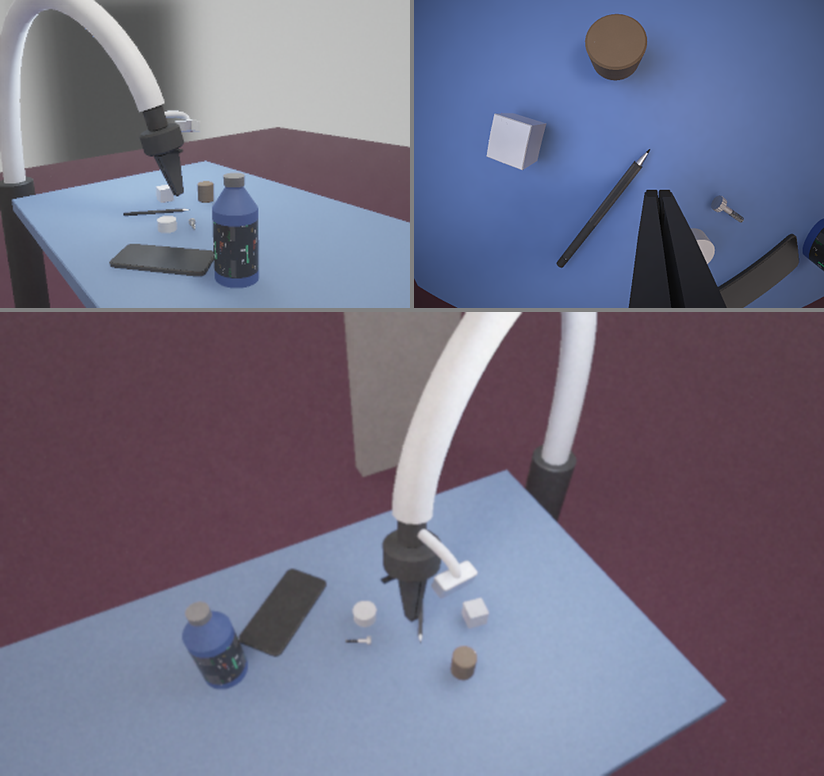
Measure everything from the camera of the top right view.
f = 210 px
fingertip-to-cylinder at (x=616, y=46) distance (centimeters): 10
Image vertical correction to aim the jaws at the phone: down
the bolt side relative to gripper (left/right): right
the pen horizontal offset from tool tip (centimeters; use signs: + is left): 4
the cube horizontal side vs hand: left
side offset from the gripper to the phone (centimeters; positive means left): -14
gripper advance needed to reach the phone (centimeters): 3
